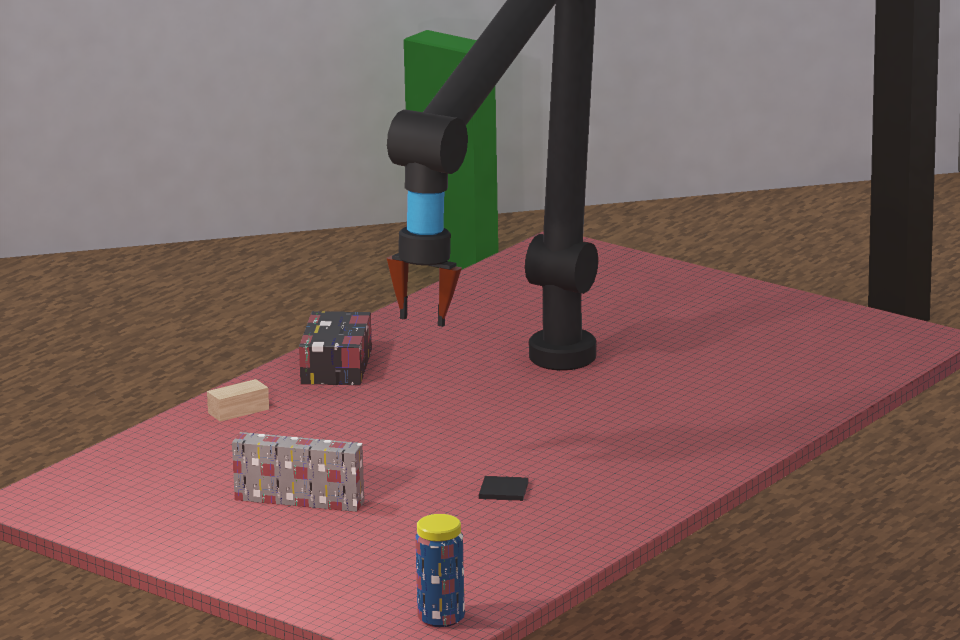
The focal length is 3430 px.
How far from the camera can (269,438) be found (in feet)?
16.420

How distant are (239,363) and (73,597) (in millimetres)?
1106

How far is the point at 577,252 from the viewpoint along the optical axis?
5.403 metres

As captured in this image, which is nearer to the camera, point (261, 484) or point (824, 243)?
point (261, 484)

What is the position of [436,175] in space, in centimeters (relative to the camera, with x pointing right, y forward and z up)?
(-6.3, 498.7, 21.0)

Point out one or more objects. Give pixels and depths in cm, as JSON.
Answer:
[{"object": "box", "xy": [335, 348], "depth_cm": 540.5}]

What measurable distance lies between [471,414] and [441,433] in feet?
0.278

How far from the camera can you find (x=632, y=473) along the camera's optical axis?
509.3 cm

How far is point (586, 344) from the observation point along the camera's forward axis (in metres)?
5.475

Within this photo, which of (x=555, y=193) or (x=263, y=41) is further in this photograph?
(x=263, y=41)

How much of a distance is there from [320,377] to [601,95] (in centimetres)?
259.6

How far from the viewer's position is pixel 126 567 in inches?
190.21

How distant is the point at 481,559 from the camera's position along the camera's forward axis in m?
4.830

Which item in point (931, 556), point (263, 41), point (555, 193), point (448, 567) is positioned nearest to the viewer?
point (448, 567)

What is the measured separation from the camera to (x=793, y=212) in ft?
25.968

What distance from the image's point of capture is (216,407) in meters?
5.303

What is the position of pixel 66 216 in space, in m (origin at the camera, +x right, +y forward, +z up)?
(-0.933, 7.732, 0.234)

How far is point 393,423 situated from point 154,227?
2601 millimetres
